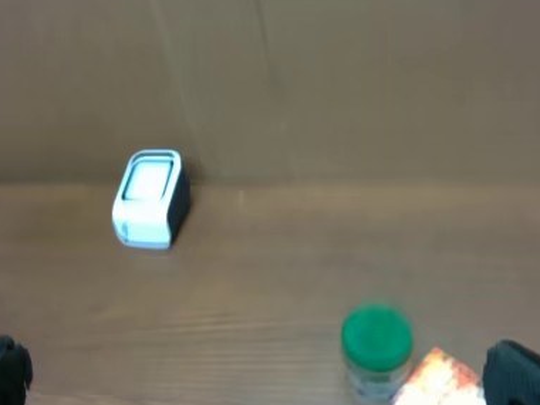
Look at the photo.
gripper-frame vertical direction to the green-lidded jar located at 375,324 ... down
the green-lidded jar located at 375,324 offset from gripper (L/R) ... right 10 cm
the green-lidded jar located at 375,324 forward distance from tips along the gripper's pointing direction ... 27 cm
